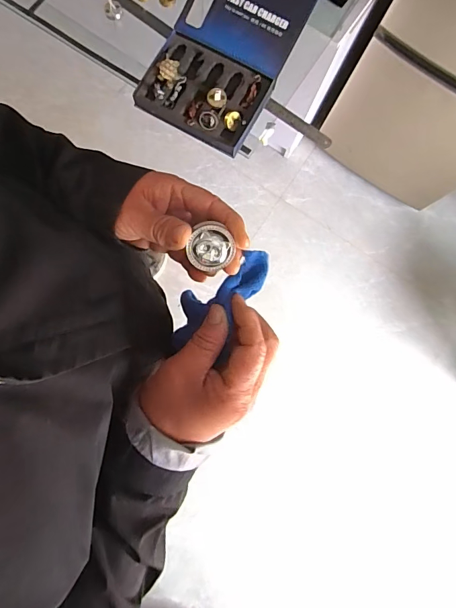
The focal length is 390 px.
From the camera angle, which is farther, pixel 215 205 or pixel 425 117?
pixel 425 117

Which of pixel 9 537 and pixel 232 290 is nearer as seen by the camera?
pixel 9 537

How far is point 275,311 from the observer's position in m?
1.60

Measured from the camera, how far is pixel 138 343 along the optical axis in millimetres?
330

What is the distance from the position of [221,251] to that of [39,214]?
0.463ft

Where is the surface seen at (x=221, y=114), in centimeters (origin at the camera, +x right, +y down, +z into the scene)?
(-1.5, -39.4, 74.9)

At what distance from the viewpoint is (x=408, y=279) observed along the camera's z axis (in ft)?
4.89

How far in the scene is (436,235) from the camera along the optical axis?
1.51 meters

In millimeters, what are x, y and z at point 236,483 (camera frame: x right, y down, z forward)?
(22, 652, 1595)

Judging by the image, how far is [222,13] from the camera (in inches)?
28.57

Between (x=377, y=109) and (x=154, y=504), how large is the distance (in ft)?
3.95

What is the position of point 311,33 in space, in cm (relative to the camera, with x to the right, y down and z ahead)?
(18.4, -60.4, 79.2)

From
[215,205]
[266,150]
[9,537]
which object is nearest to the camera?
[9,537]

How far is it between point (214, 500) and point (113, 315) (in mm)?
1429

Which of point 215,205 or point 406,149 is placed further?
point 406,149

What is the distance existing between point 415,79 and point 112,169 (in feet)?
3.27

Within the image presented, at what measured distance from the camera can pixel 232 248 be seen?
1.012 ft

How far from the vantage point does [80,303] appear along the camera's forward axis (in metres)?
0.28

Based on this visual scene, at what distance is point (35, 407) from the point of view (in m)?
0.23

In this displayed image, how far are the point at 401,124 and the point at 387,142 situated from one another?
0.10 meters

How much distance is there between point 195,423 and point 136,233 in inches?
6.12

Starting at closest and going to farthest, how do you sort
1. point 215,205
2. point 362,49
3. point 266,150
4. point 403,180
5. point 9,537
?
point 9,537 → point 215,205 → point 362,49 → point 403,180 → point 266,150

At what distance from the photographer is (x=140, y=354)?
13.02 inches
